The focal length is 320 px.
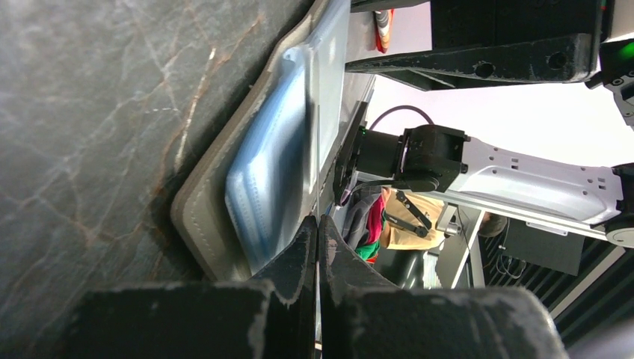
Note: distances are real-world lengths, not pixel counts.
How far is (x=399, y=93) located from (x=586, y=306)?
3.308m

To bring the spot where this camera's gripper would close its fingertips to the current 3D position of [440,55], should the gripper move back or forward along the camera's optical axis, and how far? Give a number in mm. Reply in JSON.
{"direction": "forward", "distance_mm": 35}

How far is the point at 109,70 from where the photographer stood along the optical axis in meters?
0.054

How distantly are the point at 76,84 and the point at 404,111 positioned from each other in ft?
2.431

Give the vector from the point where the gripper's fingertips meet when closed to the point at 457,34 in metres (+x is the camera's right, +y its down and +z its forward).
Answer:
(0.091, -0.115, 0.063)

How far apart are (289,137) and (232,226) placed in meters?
0.040

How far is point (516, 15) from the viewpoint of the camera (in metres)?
0.179

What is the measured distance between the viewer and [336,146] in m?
0.348

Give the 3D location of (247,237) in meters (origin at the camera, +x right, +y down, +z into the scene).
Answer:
(-0.024, 0.018, 0.104)

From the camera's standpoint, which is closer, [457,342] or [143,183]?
[457,342]

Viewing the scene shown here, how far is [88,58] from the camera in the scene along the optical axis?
49 mm

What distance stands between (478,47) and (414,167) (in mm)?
249

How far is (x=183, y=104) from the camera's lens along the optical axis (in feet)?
0.246

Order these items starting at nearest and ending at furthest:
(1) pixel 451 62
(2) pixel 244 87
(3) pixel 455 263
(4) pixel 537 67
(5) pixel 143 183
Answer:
(5) pixel 143 183, (2) pixel 244 87, (4) pixel 537 67, (1) pixel 451 62, (3) pixel 455 263

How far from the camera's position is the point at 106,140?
0.056 m

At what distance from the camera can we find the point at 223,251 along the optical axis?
9.9cm

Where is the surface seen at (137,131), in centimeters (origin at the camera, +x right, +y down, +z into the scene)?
(-3.6, -1.0, 6.3)

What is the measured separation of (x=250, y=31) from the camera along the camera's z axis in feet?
0.322

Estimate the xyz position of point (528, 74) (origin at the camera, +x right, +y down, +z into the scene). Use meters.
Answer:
(0.107, -0.055, 0.166)

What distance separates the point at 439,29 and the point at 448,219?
88.6 cm

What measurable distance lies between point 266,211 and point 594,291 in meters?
3.716

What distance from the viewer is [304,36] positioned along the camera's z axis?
13.4cm

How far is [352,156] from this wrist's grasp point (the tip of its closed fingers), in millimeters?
302

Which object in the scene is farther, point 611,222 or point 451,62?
point 611,222

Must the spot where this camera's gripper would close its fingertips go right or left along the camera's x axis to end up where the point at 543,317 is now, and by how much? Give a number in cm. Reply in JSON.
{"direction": "right", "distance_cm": 2.3}

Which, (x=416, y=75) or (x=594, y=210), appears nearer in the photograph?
(x=416, y=75)

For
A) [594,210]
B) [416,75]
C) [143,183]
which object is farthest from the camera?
[594,210]
